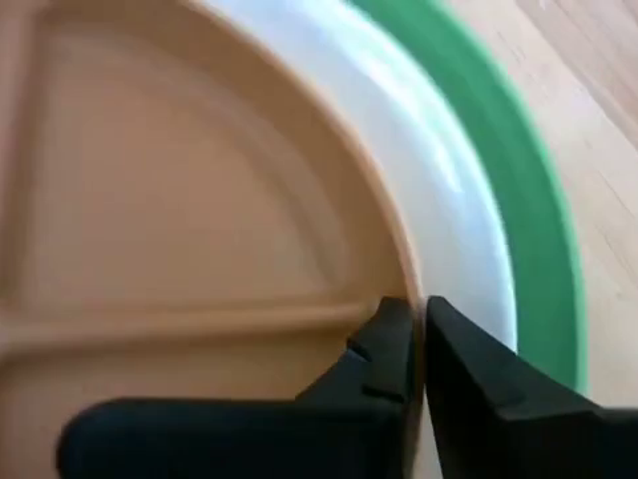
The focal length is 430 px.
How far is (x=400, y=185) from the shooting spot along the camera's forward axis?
12.7cm

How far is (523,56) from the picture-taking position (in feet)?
0.55

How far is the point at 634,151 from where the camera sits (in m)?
0.16

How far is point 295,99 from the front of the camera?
0.13 metres

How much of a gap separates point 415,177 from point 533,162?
2.05 inches

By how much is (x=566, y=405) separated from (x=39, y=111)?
0.16 metres

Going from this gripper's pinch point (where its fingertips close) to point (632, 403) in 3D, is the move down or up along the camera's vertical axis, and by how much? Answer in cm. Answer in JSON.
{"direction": "down", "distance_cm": 3.4}

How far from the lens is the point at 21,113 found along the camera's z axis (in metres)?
0.14

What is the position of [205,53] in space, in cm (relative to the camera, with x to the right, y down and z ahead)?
(-3.4, -5.6, 13.3)

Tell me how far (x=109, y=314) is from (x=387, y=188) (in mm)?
86

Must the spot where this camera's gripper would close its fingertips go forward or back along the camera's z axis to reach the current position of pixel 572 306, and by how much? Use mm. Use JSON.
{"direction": "forward", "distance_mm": 26}

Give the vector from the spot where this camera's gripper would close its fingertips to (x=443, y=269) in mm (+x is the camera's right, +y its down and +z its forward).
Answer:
(15, -12, 14)

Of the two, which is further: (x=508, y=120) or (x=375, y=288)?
(x=508, y=120)

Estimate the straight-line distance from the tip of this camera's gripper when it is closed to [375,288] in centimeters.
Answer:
1.4

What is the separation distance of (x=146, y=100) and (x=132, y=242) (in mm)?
45

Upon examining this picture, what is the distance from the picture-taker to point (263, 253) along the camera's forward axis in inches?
5.08

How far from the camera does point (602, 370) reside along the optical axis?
0.13 meters

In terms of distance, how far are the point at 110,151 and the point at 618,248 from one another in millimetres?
175

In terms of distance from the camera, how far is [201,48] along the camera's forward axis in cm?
13.3

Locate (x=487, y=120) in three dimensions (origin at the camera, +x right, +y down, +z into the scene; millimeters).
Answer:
(61, -43, 150)

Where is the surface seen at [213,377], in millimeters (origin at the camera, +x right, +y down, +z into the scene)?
(-29, 38, 121)

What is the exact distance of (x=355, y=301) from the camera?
0.395 feet

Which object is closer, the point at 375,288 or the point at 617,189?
the point at 375,288

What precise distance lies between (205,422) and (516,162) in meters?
0.14
